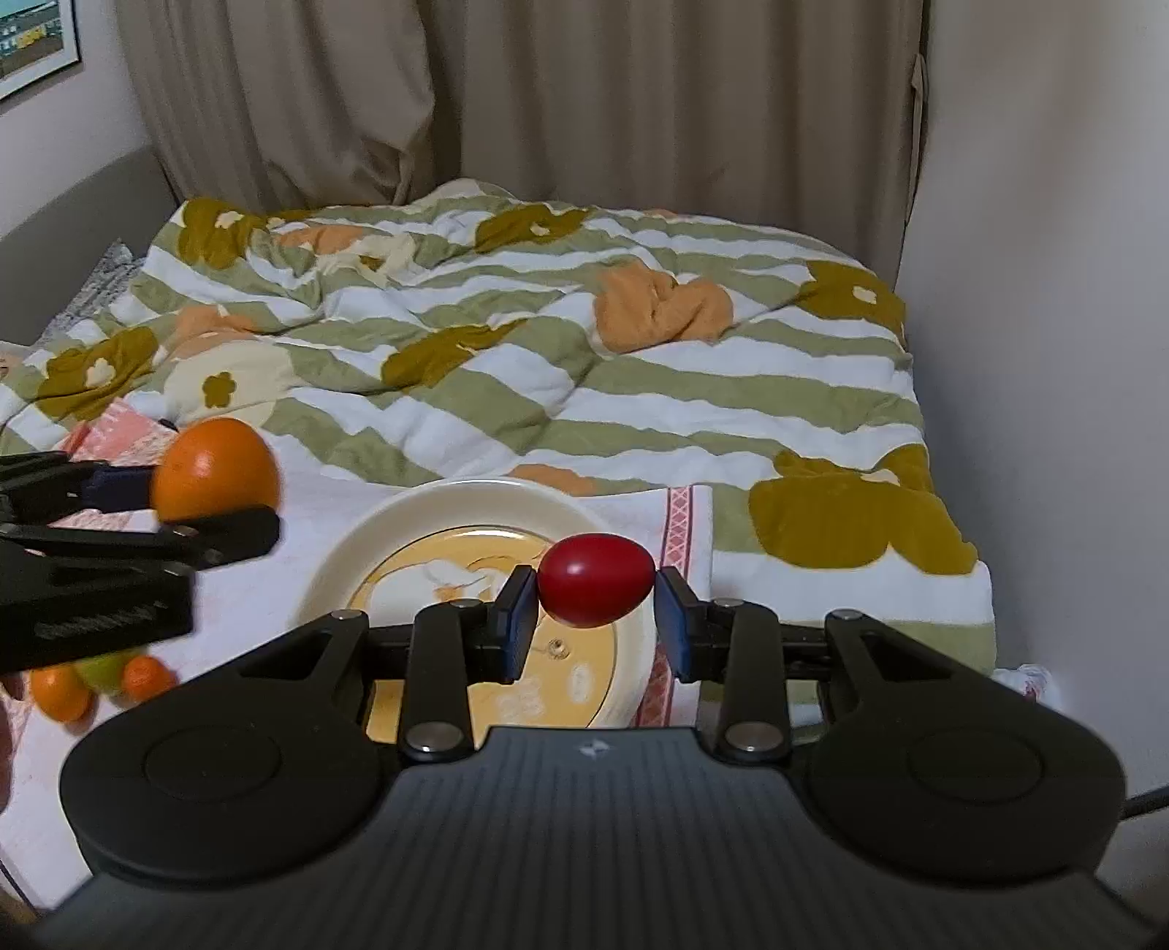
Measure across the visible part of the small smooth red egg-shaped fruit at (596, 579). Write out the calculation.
Real size ≈ 2.5 cm
Edges: (596, 533), (596, 626)
Apparent size = 626 − 533 = 93 px
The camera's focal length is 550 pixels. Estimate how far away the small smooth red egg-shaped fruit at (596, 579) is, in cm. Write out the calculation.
Distance from the camera = focal length × real size ÷ apparent size = 550 × 2.5 ÷ 93 = 14.8 cm
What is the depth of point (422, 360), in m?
0.759
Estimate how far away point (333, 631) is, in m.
0.085
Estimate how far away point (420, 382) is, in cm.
74.8
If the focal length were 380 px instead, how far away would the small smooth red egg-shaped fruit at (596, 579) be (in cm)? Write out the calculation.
Distance from the camera = focal length × real size ÷ apparent size = 380 × 2.5 ÷ 93 = 10.2 cm
